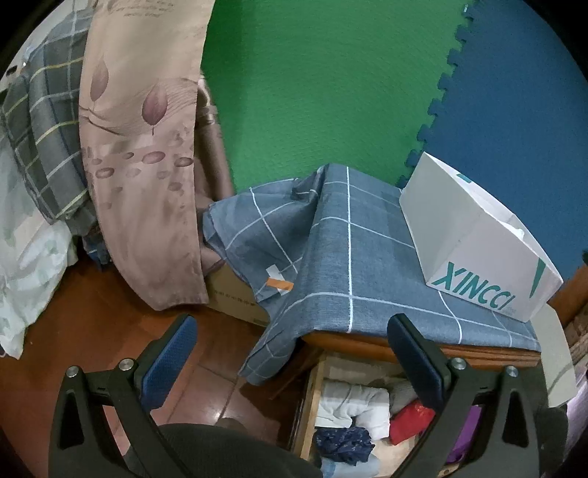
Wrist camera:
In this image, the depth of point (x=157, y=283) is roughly 52 centimeters.
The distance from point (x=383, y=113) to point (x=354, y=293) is 46 centimeters.
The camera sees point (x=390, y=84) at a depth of 38 centimeters.
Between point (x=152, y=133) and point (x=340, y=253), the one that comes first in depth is point (x=340, y=253).
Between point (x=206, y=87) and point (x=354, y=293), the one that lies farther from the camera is point (x=206, y=87).
